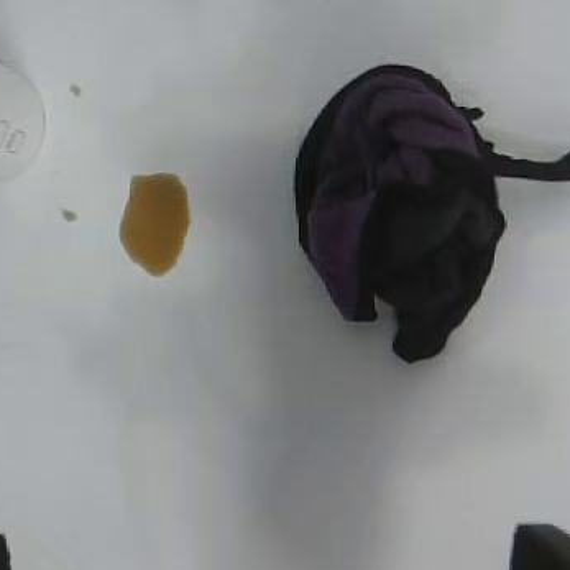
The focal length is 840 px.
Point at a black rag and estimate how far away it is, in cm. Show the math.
Position in the image: (403, 206)
Edges: (340, 89), (498, 242)
Apparent span = √((498 − 340)² + (242 − 89)²) = 220 px
Physical span ≈ 8.2 cm
Depth = focal length × physical span ÷ apparent span = 840 × 8.2 ÷ 220 = 31.3 cm
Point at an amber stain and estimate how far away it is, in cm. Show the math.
Position in the image: (153, 224)
Edges: (144, 268), (167, 174)
Apparent span = √((167 − 144)² + (268 − 174)²) = 97 px
Physical span ≈ 4.5 cm
Depth = focal length × physical span ÷ apparent span = 840 × 4.5 ÷ 97 = 39.0 cm
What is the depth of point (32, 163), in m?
0.441
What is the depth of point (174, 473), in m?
0.389
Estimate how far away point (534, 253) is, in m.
0.319
